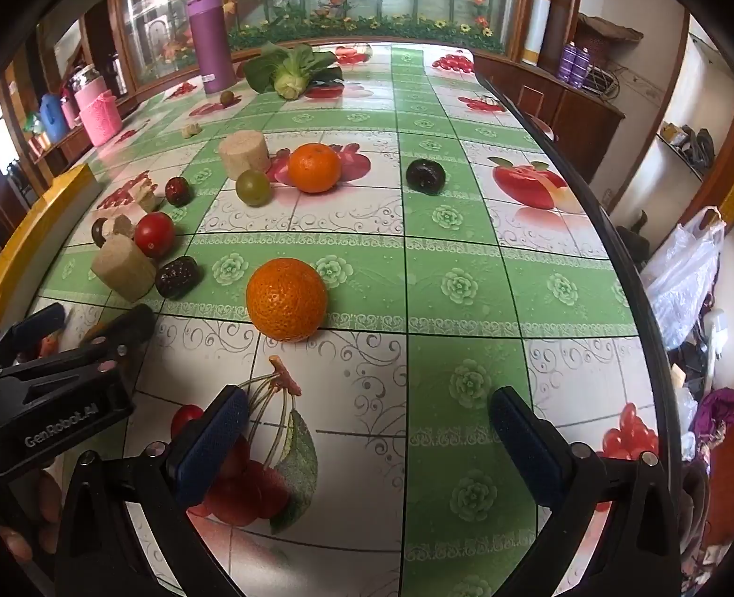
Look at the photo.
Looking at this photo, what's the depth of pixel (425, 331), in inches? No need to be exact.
Roughly 5 inches from the viewpoint.
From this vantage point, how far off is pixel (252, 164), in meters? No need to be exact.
About 0.18 meters.
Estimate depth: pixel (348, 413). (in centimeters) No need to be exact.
11 centimeters.
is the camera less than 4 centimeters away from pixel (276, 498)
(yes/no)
No.
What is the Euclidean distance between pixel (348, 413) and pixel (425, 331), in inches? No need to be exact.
I'd say 2 inches.
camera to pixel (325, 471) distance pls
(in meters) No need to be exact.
About 0.10 meters from the camera.
